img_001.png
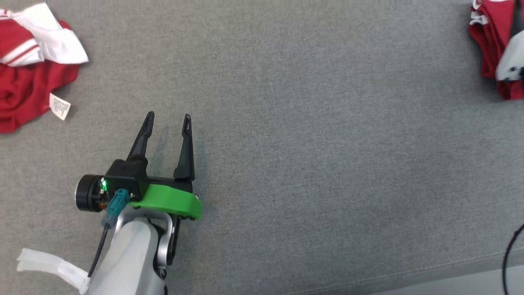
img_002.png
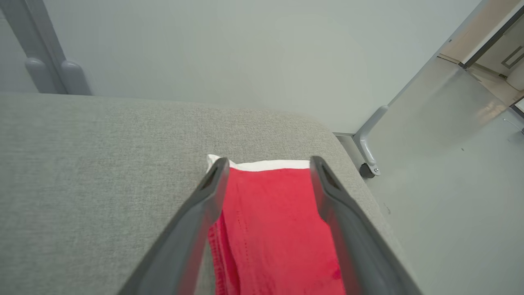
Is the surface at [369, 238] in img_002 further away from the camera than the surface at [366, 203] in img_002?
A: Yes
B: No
B
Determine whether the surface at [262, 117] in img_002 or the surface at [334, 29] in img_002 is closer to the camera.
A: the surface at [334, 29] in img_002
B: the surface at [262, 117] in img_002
B
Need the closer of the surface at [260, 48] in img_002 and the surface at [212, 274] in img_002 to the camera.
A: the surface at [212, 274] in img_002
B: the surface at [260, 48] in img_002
A
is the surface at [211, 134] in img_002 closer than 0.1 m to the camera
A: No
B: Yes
A
